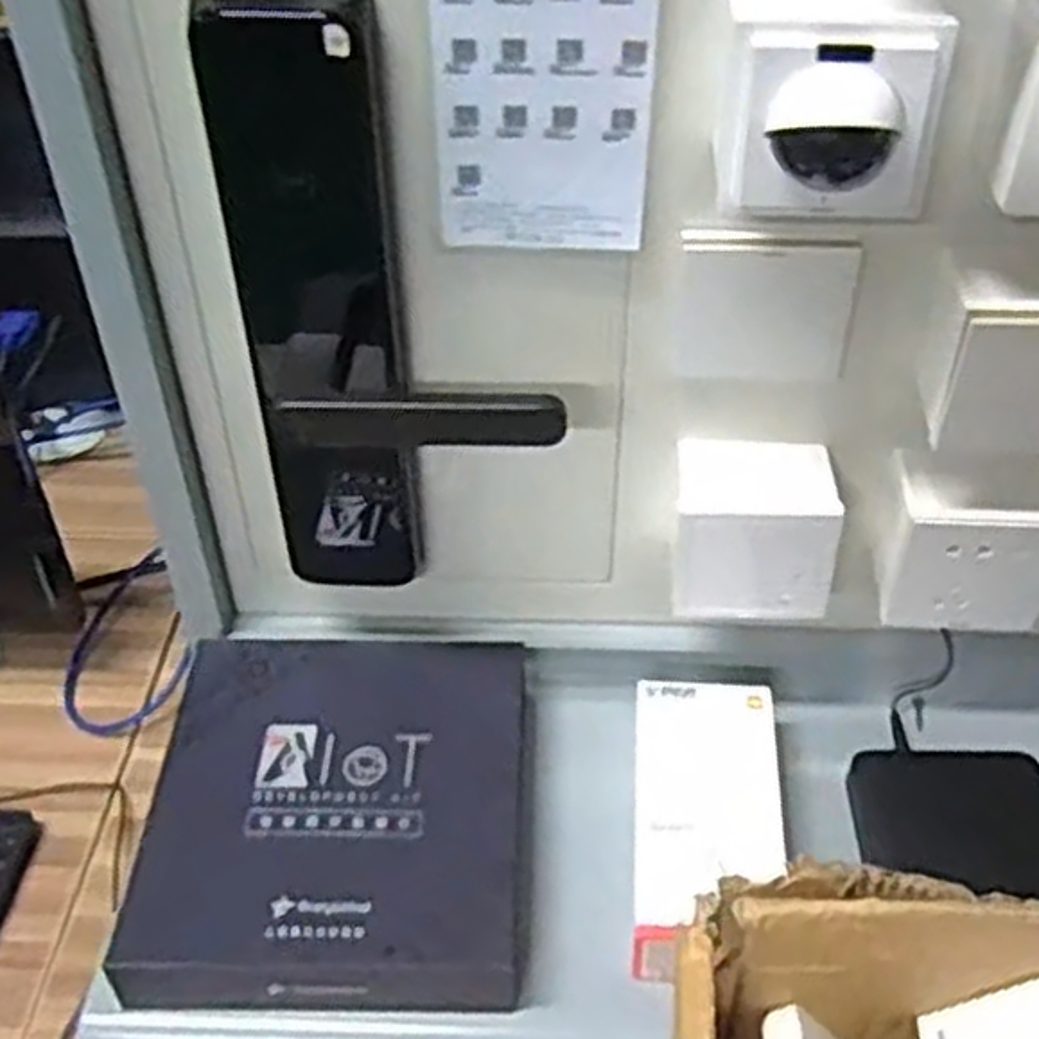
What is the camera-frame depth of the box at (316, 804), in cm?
66.5
